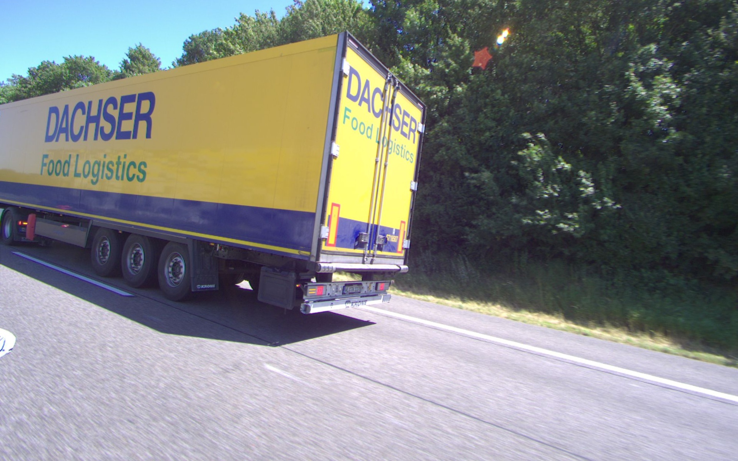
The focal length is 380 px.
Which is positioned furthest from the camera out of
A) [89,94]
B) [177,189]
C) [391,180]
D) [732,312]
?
[732,312]

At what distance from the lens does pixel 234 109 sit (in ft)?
19.2

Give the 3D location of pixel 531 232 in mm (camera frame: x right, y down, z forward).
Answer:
(6146, -319, 14535)

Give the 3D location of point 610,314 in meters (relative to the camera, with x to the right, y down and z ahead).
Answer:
(6.75, 2.00, 10.68)

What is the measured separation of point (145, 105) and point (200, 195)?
254cm

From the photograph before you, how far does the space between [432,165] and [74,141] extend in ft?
27.8

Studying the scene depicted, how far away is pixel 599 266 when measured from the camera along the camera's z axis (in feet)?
42.9

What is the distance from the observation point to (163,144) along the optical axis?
22.3ft

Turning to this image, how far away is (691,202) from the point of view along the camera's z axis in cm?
1151

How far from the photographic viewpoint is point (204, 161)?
615 centimetres

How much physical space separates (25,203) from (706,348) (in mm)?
17281

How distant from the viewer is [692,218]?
481 inches

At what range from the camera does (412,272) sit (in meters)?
5.32

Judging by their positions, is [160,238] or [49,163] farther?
[49,163]

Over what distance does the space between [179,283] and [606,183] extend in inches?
477

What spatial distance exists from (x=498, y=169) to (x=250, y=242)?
508 inches

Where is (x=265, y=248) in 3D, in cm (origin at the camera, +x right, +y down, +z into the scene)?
(-147, 10, 530)

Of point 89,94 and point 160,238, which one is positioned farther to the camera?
point 89,94

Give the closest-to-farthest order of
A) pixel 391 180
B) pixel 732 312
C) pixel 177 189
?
pixel 391 180 < pixel 177 189 < pixel 732 312

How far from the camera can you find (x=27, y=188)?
10.0 metres

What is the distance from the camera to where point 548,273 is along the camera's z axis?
13.6 meters

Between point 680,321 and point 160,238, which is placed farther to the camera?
point 680,321

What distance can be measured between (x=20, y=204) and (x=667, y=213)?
18.9 m
